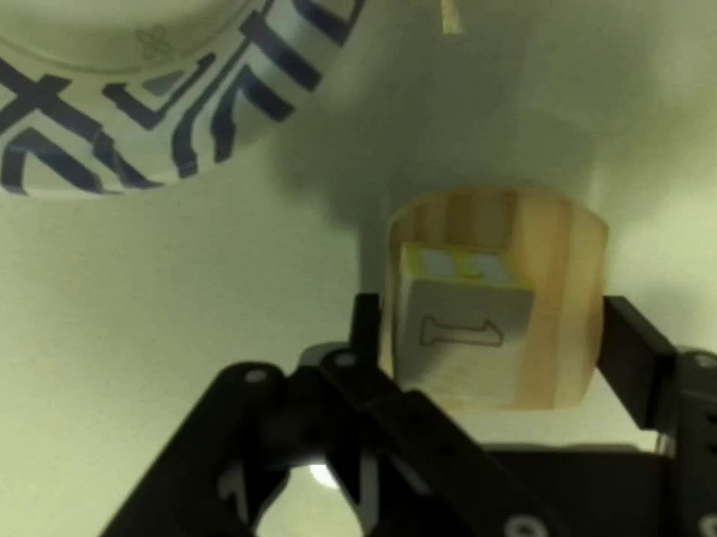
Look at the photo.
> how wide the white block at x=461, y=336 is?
3.1 cm.
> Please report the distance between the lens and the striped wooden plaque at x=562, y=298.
15.7 cm.
